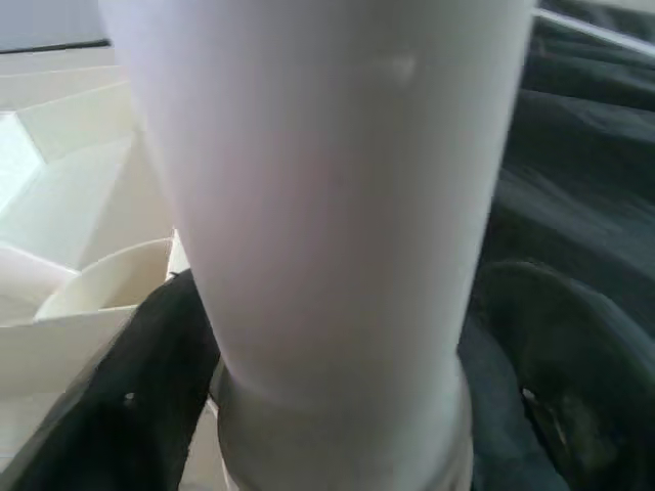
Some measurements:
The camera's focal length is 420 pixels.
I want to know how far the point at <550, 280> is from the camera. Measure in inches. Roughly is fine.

3

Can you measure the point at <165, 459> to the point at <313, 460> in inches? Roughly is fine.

1

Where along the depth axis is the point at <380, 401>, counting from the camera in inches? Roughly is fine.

2

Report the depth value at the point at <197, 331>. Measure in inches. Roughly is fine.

3

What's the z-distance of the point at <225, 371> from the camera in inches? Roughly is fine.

3

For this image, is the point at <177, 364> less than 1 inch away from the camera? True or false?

False.

